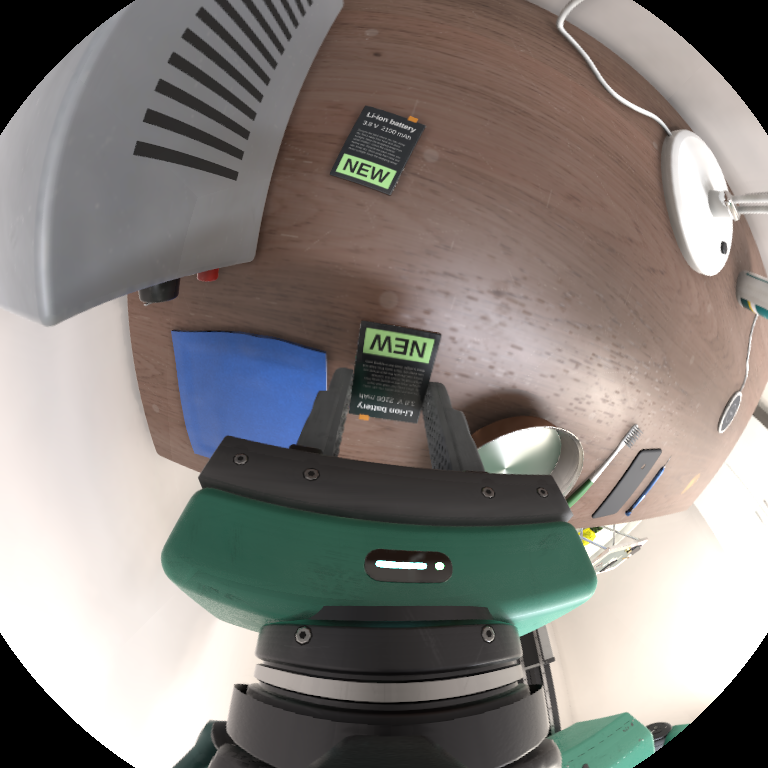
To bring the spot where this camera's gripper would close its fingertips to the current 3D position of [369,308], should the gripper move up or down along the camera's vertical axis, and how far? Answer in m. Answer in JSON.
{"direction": "up", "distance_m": 0.057}

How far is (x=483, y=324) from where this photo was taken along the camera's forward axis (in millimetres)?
193

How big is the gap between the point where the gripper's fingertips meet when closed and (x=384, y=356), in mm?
23

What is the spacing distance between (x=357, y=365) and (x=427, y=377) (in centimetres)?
4.0

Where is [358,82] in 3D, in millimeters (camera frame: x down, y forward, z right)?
(-208, 107, -18)

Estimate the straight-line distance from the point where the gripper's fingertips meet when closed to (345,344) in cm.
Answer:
6.0

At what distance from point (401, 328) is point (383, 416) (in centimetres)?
5.7

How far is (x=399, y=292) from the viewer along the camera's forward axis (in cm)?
18.4

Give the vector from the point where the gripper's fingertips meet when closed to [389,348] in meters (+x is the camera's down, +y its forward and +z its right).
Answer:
(-0.022, -0.016, 0.000)

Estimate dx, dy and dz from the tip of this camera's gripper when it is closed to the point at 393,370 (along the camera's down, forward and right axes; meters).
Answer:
(-0.011, -0.010, 0.002)

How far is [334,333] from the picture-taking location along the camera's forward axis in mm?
199

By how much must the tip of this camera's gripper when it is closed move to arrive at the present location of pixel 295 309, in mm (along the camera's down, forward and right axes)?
(-58, 26, -68)

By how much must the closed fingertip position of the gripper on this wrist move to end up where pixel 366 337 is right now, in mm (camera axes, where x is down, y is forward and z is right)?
(-28, -19, -12)

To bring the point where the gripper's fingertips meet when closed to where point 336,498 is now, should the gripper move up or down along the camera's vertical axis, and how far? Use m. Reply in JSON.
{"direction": "down", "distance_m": 0.025}

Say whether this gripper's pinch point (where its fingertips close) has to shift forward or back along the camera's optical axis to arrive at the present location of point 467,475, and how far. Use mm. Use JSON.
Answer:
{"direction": "back", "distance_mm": 87}

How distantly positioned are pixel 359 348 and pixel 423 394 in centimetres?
4.7

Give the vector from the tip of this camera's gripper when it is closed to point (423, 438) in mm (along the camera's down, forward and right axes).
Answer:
(46, 80, 33)

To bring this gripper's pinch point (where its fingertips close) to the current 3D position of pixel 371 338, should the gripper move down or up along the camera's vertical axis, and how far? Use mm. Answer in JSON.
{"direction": "up", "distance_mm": 28}

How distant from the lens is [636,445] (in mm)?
257

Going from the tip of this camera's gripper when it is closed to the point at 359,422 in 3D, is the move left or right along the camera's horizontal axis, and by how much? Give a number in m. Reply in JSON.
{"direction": "left", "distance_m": 0.024}
